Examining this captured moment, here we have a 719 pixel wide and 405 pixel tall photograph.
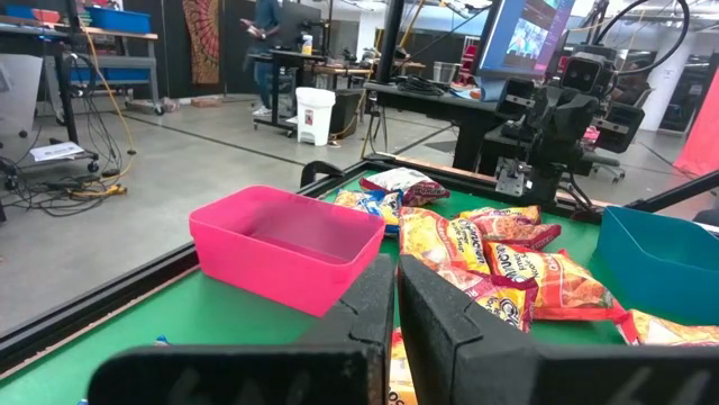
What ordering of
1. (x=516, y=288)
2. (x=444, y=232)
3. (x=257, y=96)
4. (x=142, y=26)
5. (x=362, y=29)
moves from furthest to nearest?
(x=257, y=96) > (x=362, y=29) > (x=142, y=26) > (x=444, y=232) > (x=516, y=288)

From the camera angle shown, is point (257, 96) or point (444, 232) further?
point (257, 96)

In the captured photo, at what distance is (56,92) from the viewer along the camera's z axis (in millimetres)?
3130

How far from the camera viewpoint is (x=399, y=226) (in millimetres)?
500

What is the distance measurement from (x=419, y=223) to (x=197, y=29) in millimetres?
5962

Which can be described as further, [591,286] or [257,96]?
[257,96]

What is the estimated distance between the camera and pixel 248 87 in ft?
20.148

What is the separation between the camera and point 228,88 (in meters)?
5.882

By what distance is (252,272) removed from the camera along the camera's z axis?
36.0 cm

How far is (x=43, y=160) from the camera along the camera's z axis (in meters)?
2.529

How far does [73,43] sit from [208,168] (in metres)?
1.226

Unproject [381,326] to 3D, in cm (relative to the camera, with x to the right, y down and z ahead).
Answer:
(0.3, 2.1, 6.4)

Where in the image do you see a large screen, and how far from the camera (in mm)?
(528, 41), 1103 mm

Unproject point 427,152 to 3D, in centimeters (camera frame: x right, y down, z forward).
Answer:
(74.3, -61.4, 418.5)

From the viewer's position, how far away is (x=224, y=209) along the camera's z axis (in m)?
0.422

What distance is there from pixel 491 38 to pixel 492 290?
30.01 inches

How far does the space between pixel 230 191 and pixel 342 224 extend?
99.56 inches

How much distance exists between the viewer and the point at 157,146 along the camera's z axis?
3.537 metres
